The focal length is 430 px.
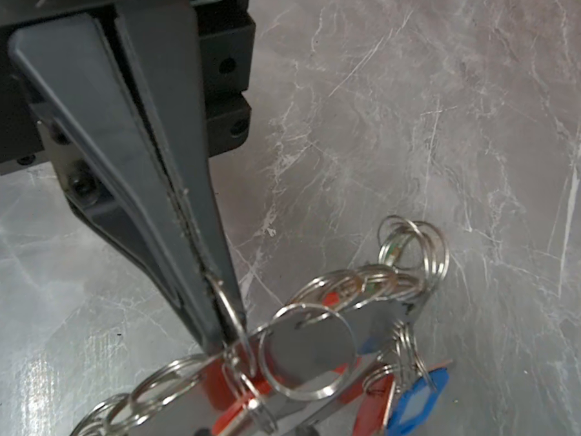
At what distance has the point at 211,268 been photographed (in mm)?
98

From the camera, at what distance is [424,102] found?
42.5 centimetres

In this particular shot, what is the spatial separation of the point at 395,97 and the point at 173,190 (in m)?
0.36

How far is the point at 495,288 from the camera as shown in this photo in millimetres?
322

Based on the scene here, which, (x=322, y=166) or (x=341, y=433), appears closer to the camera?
(x=341, y=433)

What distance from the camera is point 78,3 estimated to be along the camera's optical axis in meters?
0.10

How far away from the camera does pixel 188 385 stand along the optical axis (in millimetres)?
109

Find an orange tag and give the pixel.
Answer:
(370, 415)

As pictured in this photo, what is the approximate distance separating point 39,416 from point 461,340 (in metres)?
0.26

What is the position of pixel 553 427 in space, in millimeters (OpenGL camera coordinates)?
(152, -114, -275)

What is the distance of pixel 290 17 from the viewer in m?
0.48

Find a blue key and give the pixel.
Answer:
(419, 402)

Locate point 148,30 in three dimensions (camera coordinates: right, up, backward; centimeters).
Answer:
(-3.6, 4.5, -10.7)

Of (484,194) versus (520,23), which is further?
(520,23)

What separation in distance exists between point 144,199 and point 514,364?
0.28 metres

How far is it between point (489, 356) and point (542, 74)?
1.028 ft

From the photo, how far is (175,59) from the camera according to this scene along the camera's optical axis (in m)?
0.11

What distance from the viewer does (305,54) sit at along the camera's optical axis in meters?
0.45

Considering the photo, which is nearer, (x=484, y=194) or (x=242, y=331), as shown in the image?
(x=242, y=331)
